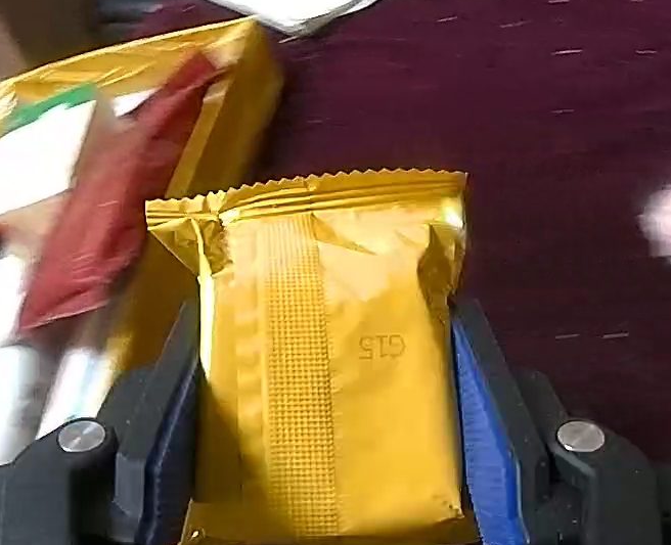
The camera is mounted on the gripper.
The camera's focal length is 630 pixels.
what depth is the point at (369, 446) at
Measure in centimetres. 9.2 centimetres
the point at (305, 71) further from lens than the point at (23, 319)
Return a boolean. true
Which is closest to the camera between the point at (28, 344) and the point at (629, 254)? the point at (629, 254)
